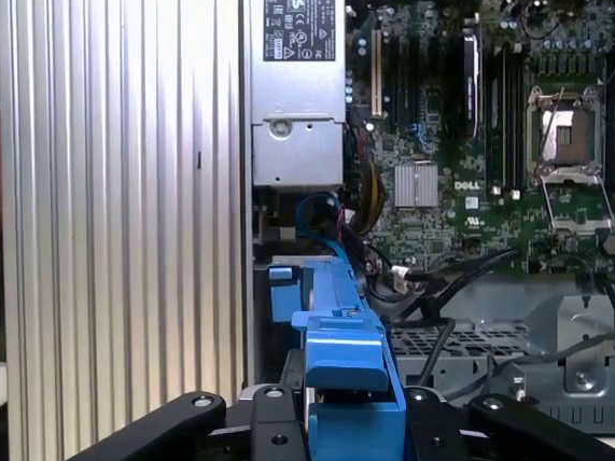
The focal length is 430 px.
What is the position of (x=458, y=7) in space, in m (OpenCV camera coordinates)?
(0.151, -0.224, 0.428)

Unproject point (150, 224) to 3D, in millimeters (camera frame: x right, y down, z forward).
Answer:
(-172, -6, 462)

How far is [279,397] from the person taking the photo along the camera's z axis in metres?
0.110

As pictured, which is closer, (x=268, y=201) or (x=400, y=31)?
(x=268, y=201)

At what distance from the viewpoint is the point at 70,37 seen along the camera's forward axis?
0.456 meters

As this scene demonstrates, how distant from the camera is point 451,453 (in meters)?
0.088

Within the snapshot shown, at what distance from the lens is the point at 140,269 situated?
0.462 metres

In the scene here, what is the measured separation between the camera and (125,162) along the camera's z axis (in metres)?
0.462

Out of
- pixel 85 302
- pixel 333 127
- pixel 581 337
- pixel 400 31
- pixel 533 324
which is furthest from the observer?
pixel 85 302

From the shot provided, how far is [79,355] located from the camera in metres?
0.463

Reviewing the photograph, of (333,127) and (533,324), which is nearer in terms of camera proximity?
(333,127)

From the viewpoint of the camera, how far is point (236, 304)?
0.464m

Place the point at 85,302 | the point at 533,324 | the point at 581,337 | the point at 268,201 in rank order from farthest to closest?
1. the point at 85,302
2. the point at 533,324
3. the point at 581,337
4. the point at 268,201

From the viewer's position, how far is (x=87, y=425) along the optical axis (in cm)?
46.4

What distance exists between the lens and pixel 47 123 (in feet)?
1.503

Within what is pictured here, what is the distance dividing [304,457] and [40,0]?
554 mm

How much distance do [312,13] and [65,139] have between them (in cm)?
31.9

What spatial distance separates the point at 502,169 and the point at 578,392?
0.695ft

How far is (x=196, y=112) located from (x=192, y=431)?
0.414 m

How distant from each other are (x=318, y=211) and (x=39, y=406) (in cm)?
38.5

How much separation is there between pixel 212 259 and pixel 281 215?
13.0 cm

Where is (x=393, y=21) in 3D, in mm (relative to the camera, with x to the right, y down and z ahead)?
(87, -213, 433)

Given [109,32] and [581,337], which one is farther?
[109,32]
